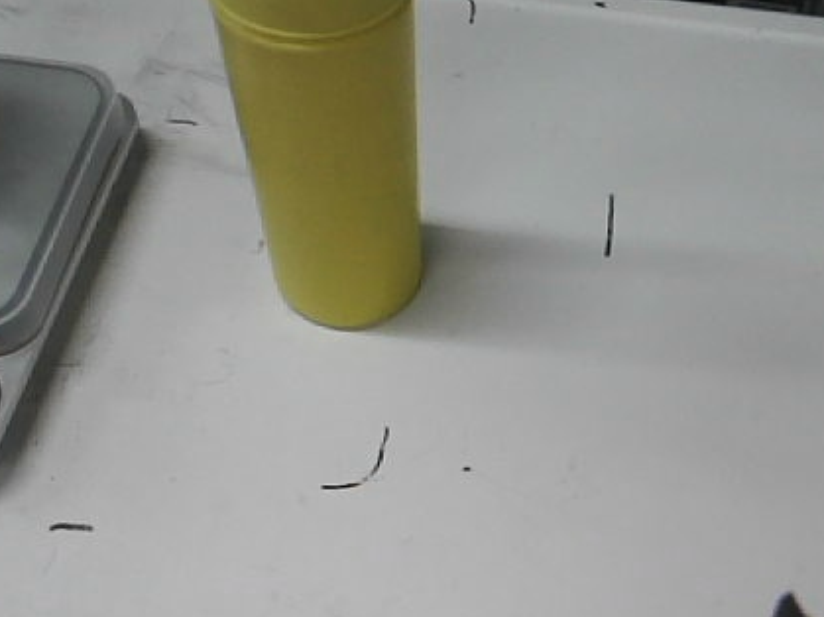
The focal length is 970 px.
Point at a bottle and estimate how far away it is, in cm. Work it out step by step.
Pixel: (333, 162)
Opposite edges: (248, 164), (417, 158)
Size in the image = √((417 − 248)² + (164 − 158)²) = 169 px
True size ≈ 6.0 cm
Depth = focal length × true size / size in the image = 970 × 6.0 / 169 = 34.4 cm
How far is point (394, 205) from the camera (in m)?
0.365
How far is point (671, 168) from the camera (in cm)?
47.3
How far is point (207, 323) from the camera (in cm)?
41.2
